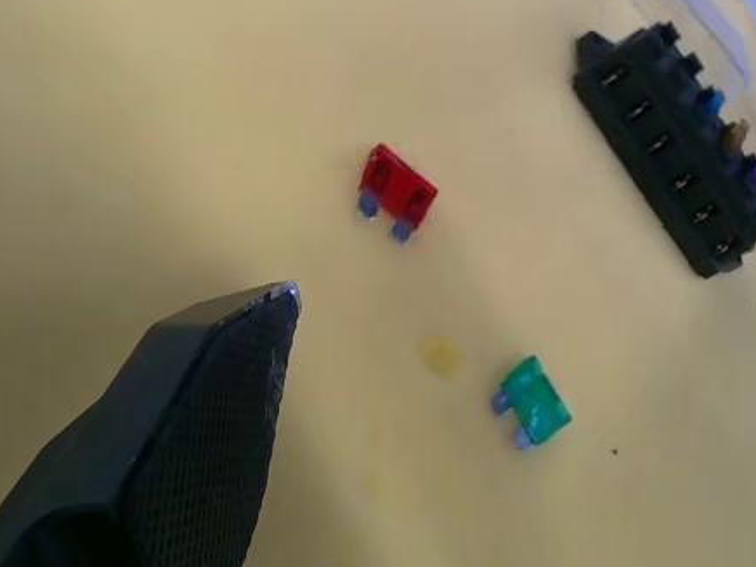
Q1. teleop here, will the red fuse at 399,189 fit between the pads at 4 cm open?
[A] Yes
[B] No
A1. [A] Yes

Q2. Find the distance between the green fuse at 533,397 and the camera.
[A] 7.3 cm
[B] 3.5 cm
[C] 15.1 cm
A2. [C] 15.1 cm

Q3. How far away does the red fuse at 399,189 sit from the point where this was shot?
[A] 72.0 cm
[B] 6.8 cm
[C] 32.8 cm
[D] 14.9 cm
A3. [D] 14.9 cm

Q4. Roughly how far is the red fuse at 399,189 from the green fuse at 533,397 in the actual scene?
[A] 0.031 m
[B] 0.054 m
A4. [B] 0.054 m

